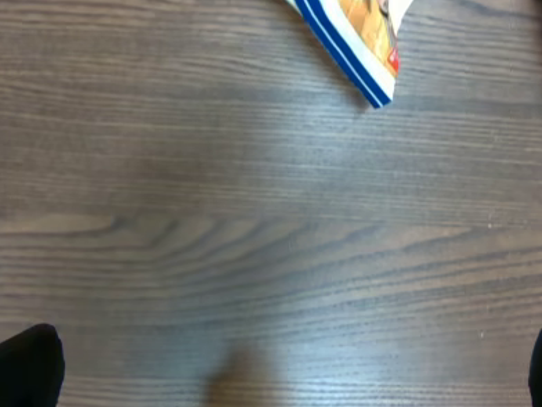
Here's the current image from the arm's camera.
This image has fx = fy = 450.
| point 203,346 depth from viewpoint (centimeters) | 33.4 |
| Euclidean point 369,283–point 205,54 (centimeters) | 19.7 |
| point 150,191 z distance from camera (centimeters) | 31.6 |
| point 205,54 distance from lens (centimeters) | 30.1 |
| distance camera to point 369,283 (centimeters) | 32.6 |
| distance camera to point 414,310 (centimeters) | 33.0 |
| point 42,69 distance from lens (centimeters) | 30.3 |
| est. distance point 42,69 to point 495,44 (centimeters) | 30.8 |
